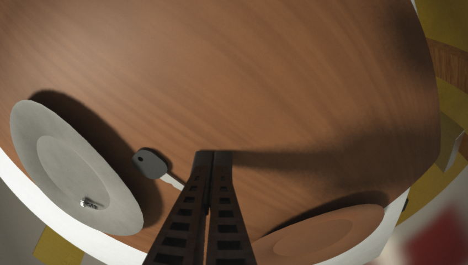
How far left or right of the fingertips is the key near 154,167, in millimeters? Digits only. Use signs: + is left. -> +40
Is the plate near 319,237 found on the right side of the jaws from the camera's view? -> yes
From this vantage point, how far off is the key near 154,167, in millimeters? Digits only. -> 109
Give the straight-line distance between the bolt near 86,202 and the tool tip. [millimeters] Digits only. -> 150
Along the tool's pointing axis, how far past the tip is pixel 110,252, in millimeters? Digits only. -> 5
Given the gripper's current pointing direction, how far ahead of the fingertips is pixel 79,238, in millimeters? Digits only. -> 6
